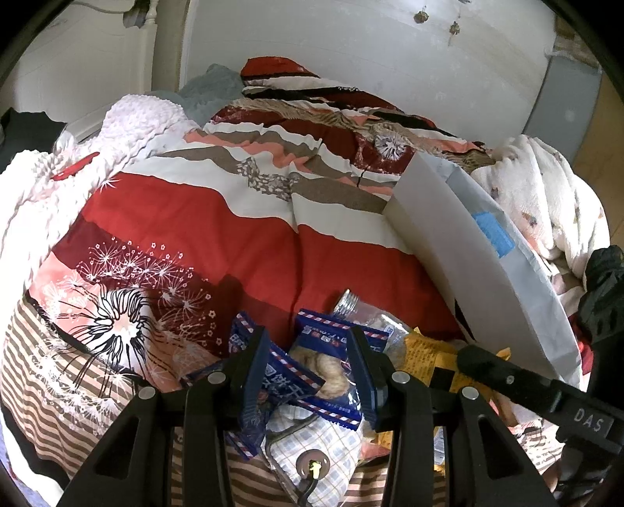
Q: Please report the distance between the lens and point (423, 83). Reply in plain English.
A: In camera coordinates, point (423, 83) has a depth of 76cm.
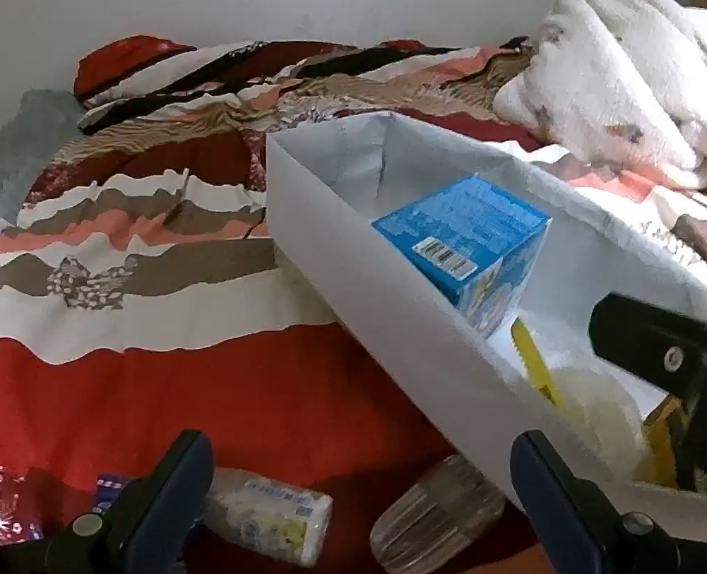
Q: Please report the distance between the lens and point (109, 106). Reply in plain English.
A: In camera coordinates, point (109, 106) has a depth of 75cm.
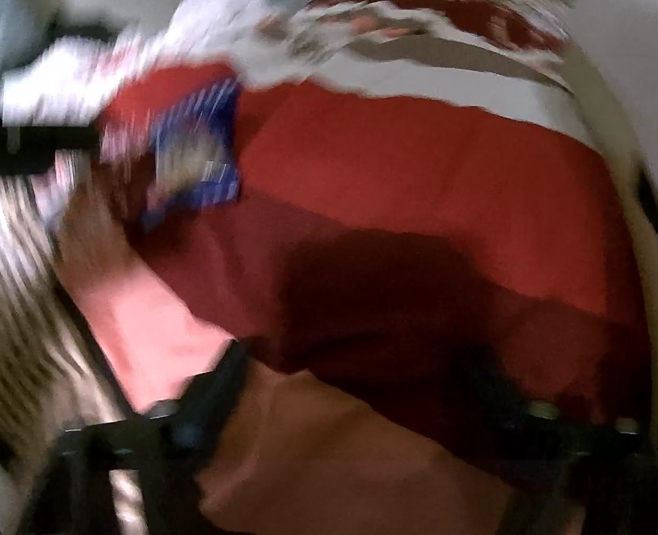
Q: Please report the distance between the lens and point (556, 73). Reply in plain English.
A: In camera coordinates, point (556, 73) has a depth of 16cm.
